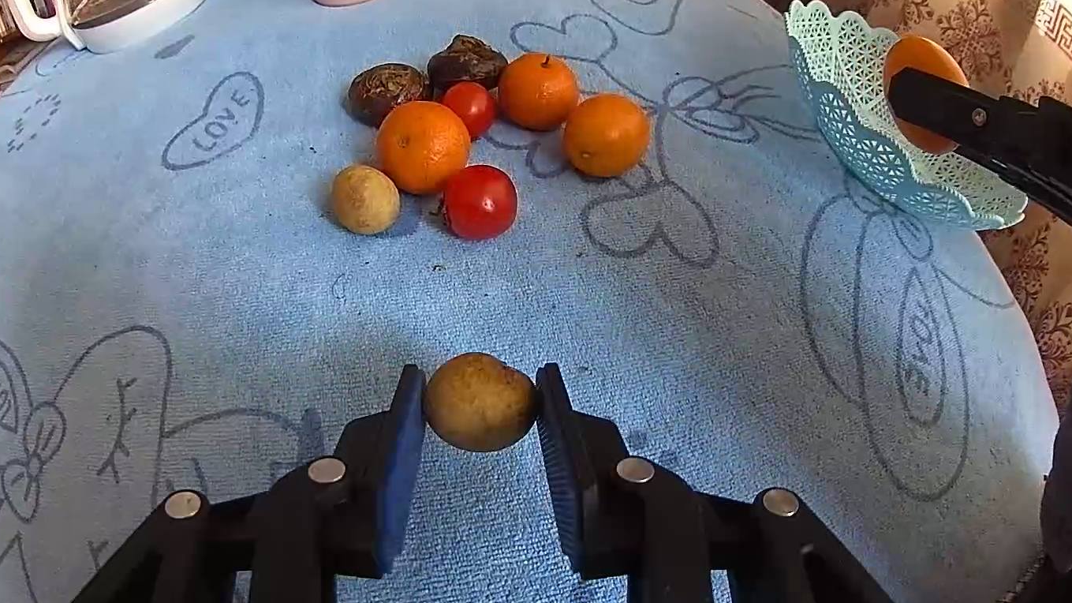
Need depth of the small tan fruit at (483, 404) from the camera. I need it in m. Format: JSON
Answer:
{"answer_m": 0.107}
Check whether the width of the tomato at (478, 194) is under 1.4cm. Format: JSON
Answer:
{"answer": false}
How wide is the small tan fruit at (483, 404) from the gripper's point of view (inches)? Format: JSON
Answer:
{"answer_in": 1.0}
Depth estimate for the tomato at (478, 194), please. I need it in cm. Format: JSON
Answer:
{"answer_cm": 17.8}
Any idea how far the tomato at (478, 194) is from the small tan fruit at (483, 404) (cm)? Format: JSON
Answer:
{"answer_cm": 9.1}
